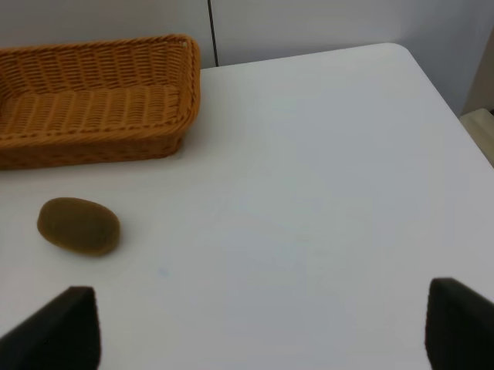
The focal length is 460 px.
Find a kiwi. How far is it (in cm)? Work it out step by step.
Pixel: (78, 225)
Opposite edges: (38, 215), (119, 237)
Apparent span = √((119 − 38)² + (237 − 215)²) = 84 px
Actual span ≈ 7.6 cm
Depth = focal length × actual span ÷ apparent span = 460 × 7.6 ÷ 84 = 41.6 cm
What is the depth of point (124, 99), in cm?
62.7
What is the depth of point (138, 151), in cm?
52.8
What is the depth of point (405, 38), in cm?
69.7
